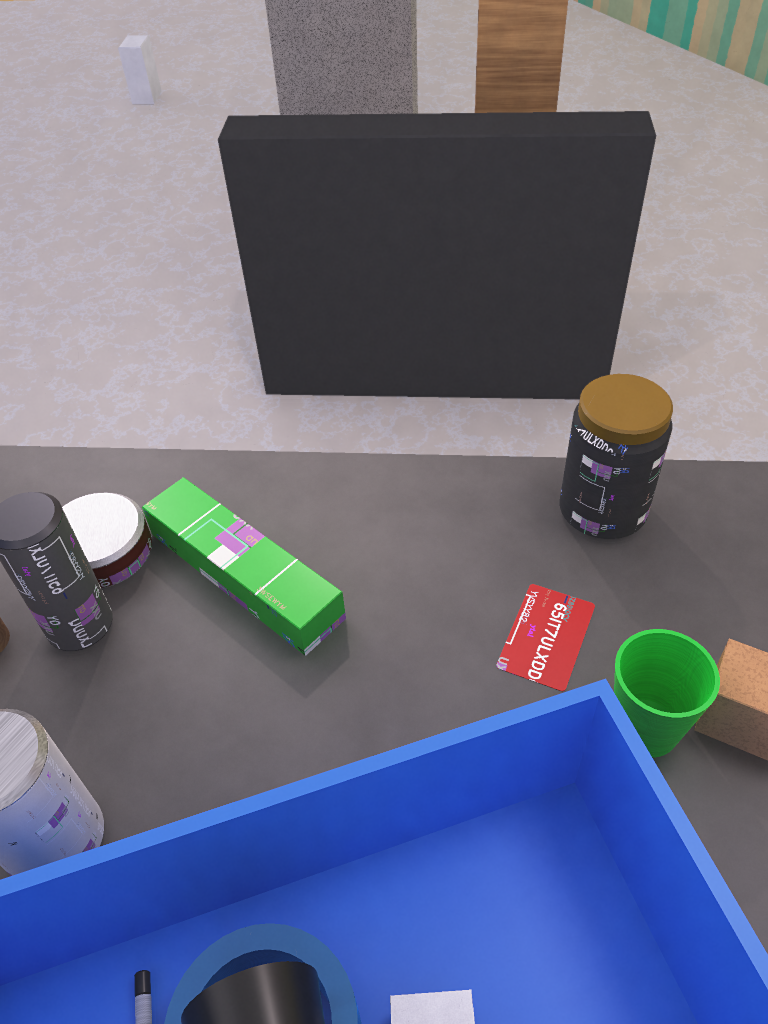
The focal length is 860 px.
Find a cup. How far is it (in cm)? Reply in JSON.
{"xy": [664, 685], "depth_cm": 60.6}
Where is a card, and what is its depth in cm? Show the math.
Location: (546, 637)
Opposite edges: (513, 624), (579, 648)
Span in the image = √((579 - 513)² + (648 - 624)²) = 70 px
Actual span ≈ 5.4 cm
Distance from the camera = focal length · actual span / span in the image = 860 · 5.4 / 70 = 66.3 cm
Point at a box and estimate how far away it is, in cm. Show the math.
Location: (246, 565)
Opposite edges: (222, 589), (264, 536)
Span in the image = √((264 - 222)² + (589 - 536)²) = 68 px
Actual span ≈ 5.5 cm
Distance from the camera = focal length · actual span / span in the image = 860 · 5.5 / 68 = 69.6 cm
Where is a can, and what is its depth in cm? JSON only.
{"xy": [40, 799], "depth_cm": 48.9}
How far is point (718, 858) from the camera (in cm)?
55.0
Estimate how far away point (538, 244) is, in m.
1.860
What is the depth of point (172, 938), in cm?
52.9
